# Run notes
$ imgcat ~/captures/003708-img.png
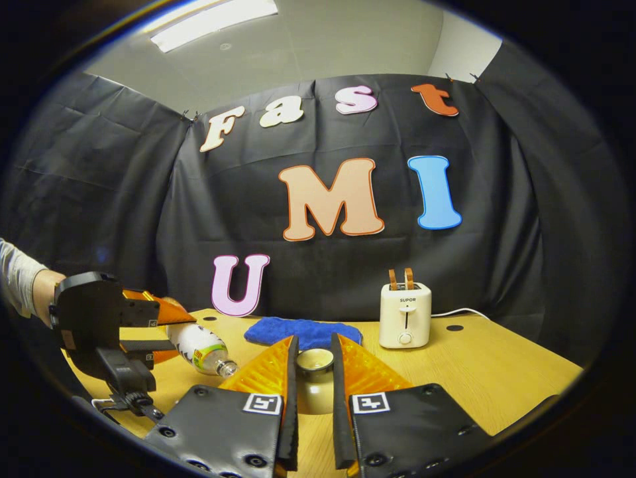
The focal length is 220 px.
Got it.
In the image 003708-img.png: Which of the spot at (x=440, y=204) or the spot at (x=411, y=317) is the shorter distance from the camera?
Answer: the spot at (x=411, y=317)
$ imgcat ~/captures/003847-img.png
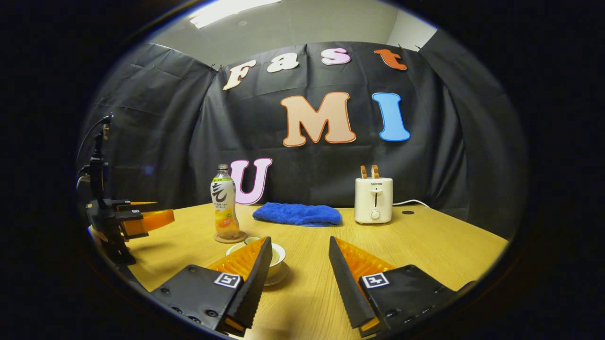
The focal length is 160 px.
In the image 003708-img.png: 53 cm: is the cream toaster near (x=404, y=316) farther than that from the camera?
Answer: nope
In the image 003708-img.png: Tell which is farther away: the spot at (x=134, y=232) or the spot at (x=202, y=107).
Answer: the spot at (x=202, y=107)
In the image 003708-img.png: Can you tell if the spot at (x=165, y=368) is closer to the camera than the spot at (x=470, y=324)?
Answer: yep
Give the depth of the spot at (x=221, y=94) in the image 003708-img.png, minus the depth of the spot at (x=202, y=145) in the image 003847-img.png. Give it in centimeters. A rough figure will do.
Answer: 19 cm
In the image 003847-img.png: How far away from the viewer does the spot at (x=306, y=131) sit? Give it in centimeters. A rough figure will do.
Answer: 73 cm
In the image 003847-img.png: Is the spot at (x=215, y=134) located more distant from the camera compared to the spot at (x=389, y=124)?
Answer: yep
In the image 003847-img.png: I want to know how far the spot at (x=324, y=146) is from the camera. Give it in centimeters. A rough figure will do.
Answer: 71 cm
